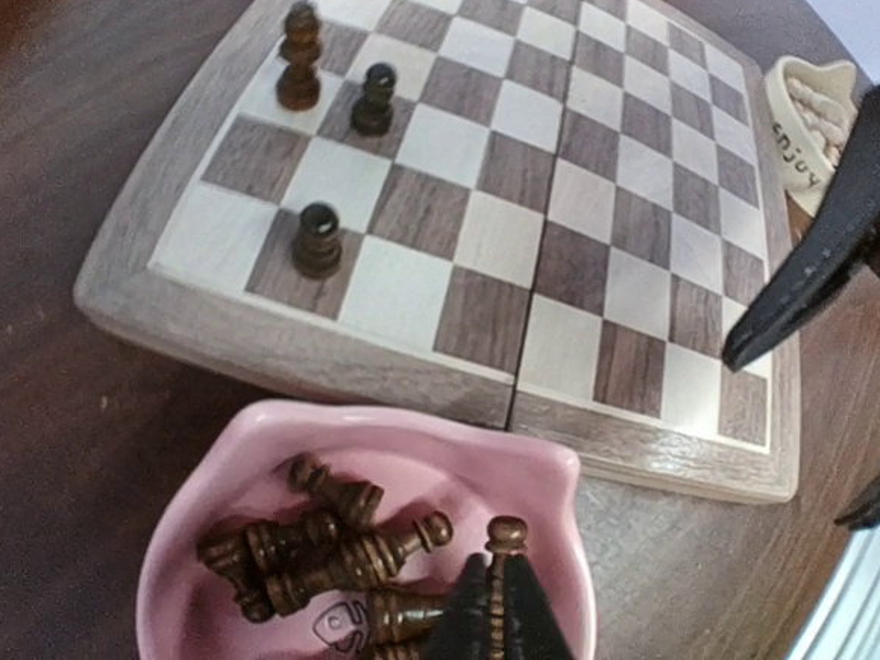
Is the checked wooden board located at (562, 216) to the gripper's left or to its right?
right
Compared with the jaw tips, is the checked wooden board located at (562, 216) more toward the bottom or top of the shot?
top
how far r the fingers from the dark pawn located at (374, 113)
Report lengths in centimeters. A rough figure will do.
15
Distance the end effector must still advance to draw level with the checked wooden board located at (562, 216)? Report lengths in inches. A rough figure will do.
5
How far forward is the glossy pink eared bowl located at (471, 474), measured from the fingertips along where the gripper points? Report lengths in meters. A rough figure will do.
0.05
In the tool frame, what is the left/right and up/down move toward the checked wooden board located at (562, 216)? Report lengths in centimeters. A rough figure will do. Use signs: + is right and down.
2, -4
